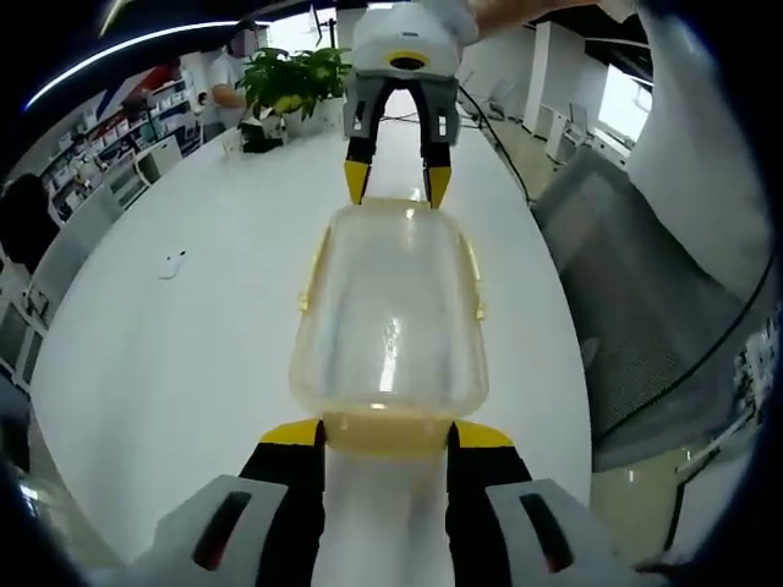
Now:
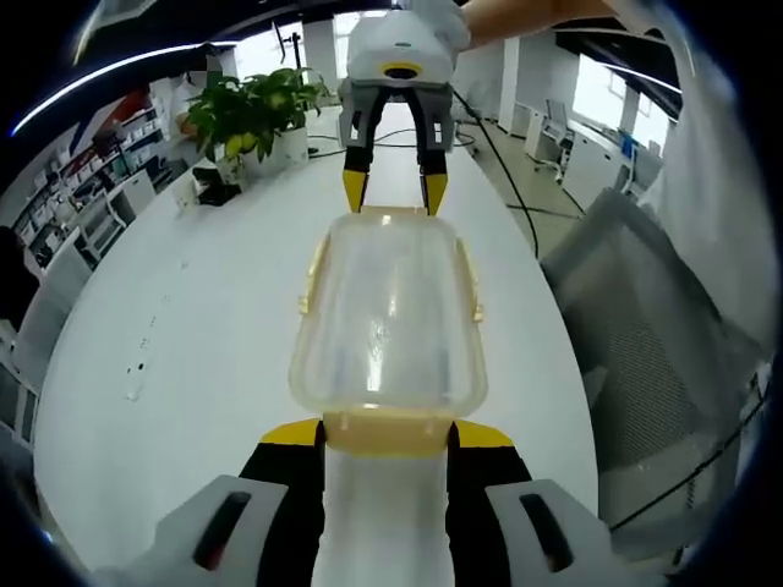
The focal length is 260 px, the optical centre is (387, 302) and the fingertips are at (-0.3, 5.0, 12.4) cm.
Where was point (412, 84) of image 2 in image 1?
[418, 76]
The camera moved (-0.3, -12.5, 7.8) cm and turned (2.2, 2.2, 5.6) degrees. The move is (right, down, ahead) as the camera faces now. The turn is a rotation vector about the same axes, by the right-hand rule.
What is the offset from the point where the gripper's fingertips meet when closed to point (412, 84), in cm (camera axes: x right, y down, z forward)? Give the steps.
Match in image 1: (418, 76)
Lens distortion: too large to triangulate
Depth by eye ≈ 15.2 cm
Right of the camera ≈ 2.0 cm
Down from the camera ≈ -17.4 cm
From the fingertips = (right, down, depth) − fingertips = (2.0, -17.4, 15.2) − (-0.3, 5.0, 12.4) = (2.3, -22.4, 2.8) cm
Would closing now pinch that exact spot? no
